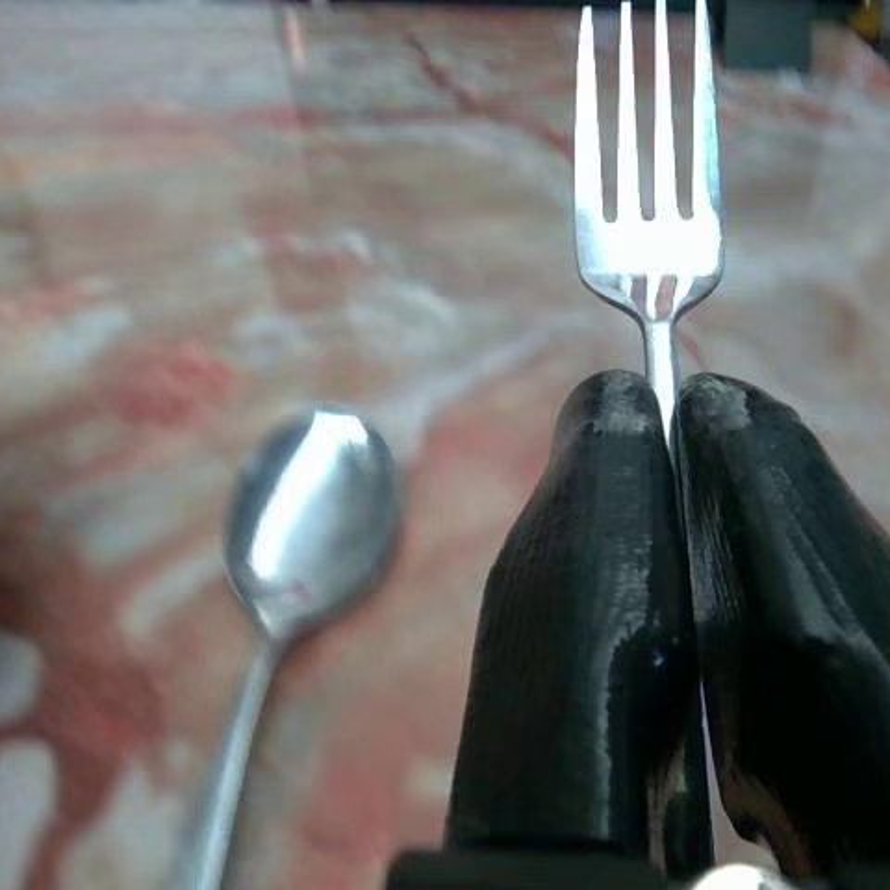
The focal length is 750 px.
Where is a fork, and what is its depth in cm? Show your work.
Location: (653, 267)
Opposite edges: (575, 227), (720, 227)
Size in pixels = 720 - 575 = 145 px
Actual size ≈ 2.3 cm
Distance = focal length · actual size / size in pixels = 750 · 2.3 / 145 = 11.9 cm
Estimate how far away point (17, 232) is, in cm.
31.5
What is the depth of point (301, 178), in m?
0.366
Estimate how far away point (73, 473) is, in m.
0.203
